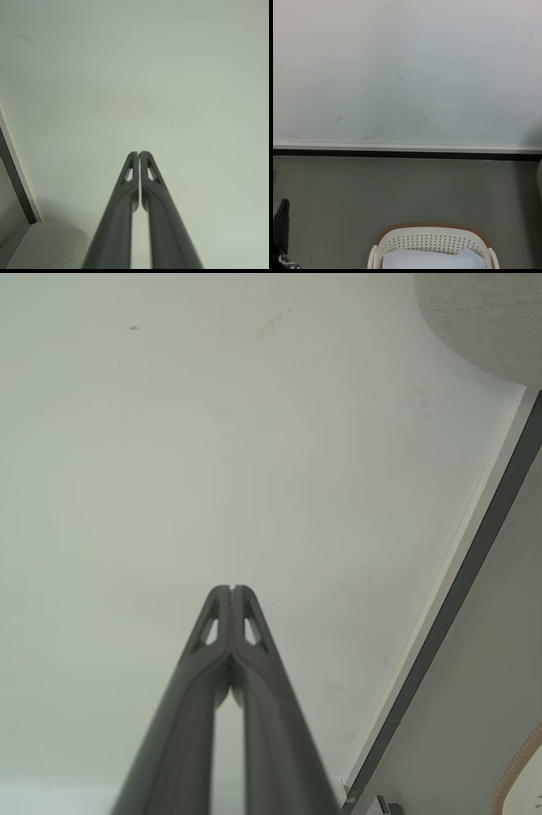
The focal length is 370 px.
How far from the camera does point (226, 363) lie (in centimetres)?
47.6

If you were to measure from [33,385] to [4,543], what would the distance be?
0.813 feet

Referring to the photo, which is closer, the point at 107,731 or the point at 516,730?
the point at 516,730

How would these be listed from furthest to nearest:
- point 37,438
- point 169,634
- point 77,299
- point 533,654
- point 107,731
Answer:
1. point 107,731
2. point 169,634
3. point 533,654
4. point 37,438
5. point 77,299

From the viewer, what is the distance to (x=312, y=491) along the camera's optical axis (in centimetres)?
57.3

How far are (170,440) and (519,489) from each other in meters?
0.54

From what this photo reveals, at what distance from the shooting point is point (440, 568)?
26.63 inches

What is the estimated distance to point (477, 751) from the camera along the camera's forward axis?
2.089 ft

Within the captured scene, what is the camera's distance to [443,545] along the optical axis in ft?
2.15

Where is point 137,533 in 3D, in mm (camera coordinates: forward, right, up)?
(564, -210, 16)

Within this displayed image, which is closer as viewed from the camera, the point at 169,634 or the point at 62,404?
the point at 62,404

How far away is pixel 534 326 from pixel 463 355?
0.12m

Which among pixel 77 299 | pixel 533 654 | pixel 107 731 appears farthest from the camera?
pixel 107 731

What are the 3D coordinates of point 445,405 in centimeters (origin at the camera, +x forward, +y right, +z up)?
(54.5, 24.0, 19.0)

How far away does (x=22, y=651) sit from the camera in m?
0.64

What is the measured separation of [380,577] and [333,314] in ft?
1.33

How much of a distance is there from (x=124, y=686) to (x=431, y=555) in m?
0.64

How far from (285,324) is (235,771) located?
0.93m

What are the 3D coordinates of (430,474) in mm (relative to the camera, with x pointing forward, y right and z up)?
(590, 239, 104)

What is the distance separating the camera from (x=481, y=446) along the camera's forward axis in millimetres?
580

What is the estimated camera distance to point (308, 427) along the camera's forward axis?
0.53 meters

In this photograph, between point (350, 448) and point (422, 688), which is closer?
point (350, 448)

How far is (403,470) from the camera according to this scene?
579 mm
